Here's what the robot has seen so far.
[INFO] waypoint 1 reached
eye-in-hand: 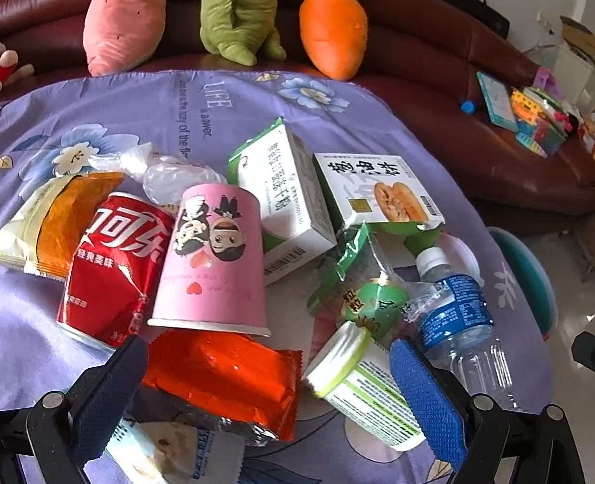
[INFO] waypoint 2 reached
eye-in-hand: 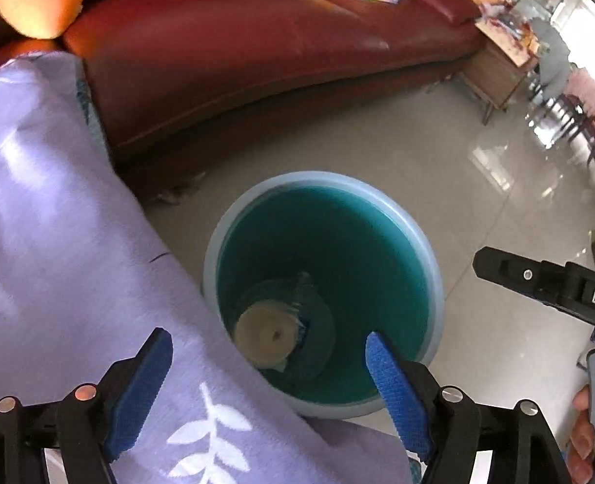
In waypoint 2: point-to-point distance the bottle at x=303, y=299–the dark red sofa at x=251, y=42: 18 inches.
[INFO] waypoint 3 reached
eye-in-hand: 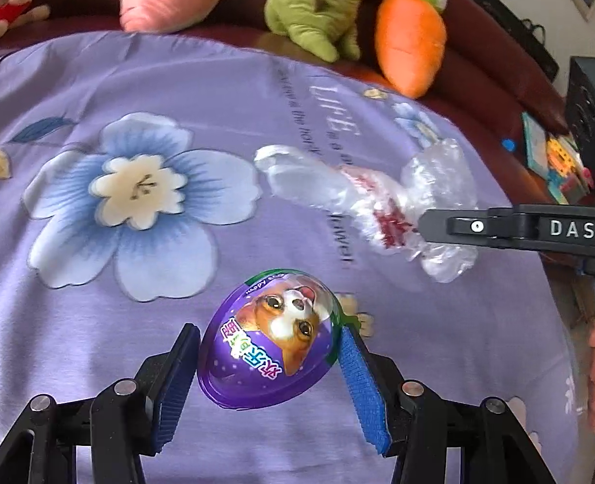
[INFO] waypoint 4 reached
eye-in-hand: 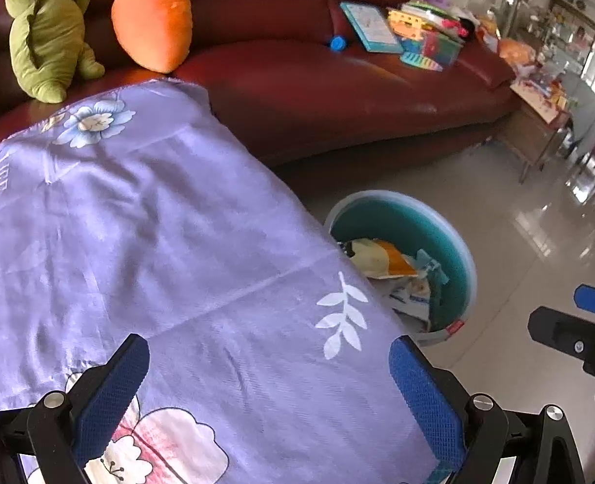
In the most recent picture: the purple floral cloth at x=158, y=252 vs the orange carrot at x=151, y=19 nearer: The purple floral cloth.
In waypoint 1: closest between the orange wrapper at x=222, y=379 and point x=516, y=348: The orange wrapper at x=222, y=379.
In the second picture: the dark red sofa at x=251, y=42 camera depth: 18 inches.
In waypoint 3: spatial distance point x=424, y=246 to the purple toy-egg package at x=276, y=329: 4 inches.
